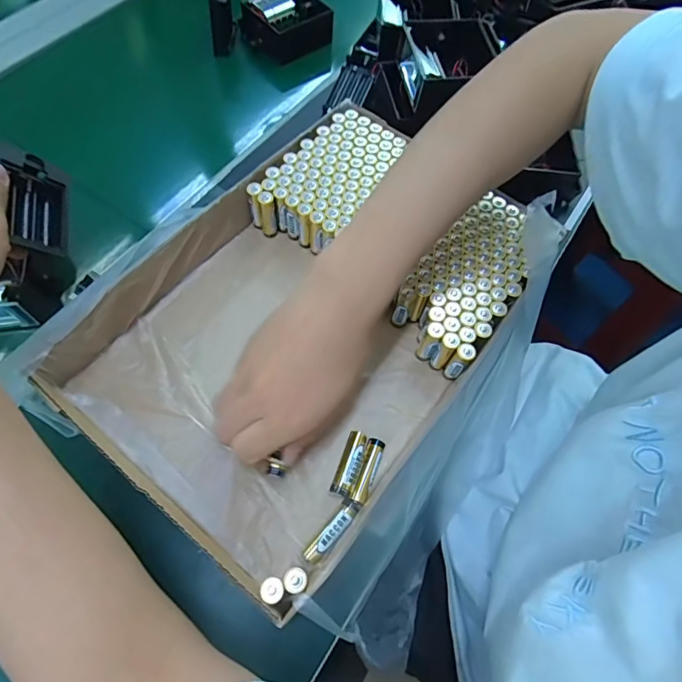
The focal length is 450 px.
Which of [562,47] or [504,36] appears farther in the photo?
[504,36]

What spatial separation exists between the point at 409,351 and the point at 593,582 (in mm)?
201

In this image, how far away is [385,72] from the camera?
0.47 metres

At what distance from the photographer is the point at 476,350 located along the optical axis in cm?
34.6

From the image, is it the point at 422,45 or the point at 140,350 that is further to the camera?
the point at 422,45

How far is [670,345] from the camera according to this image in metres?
0.28

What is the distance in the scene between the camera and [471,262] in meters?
0.38

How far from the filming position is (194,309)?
390 millimetres

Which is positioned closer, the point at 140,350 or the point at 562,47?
the point at 562,47

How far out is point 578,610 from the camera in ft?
0.82

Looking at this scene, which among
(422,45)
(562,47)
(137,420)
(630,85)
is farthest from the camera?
(422,45)

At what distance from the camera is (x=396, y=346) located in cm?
38.6

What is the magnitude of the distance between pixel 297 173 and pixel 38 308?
10.38 inches

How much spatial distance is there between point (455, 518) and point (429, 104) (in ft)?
1.27

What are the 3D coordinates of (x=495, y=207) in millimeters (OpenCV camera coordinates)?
(140, -120, 408)

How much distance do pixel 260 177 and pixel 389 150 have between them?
0.13m

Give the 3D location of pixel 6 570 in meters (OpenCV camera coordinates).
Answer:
(-0.167, 0.114, 0.223)

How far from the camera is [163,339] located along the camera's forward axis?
1.252ft

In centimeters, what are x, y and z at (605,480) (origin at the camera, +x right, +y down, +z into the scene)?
(17.5, 9.2, 30.0)

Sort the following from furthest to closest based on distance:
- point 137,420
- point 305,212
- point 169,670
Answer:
point 305,212 → point 137,420 → point 169,670

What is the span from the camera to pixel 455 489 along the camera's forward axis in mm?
425

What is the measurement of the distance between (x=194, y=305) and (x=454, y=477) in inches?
11.27

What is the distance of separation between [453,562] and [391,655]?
0.10 meters
